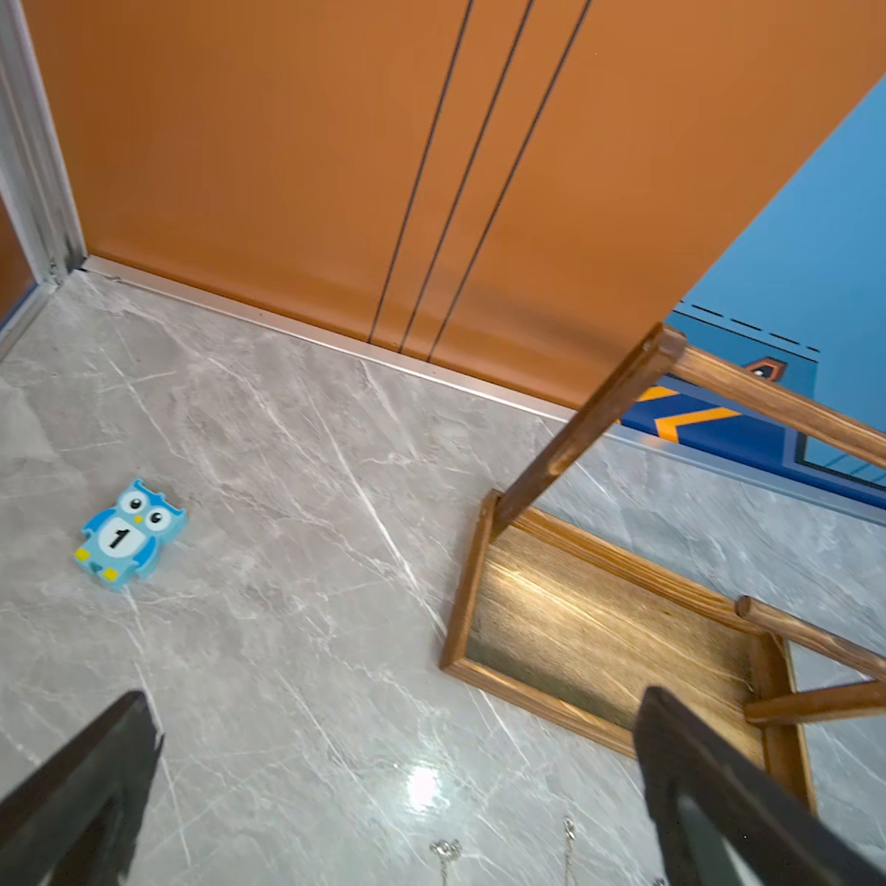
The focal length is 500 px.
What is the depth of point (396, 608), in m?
0.408
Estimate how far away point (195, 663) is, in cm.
35.0
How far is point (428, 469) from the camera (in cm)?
48.9
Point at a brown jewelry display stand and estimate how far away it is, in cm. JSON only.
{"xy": [573, 625], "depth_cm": 44.1}
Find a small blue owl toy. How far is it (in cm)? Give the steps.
Location: (125, 537)
Endpoints: (99, 513), (157, 556)
Size in pixels = √((157 − 99)² + (556 − 513)²) = 72 px
Physical size ≈ 5.3 cm
Distance = focal length × physical size / size in pixels = 500 × 5.3 / 72 = 36.8 cm
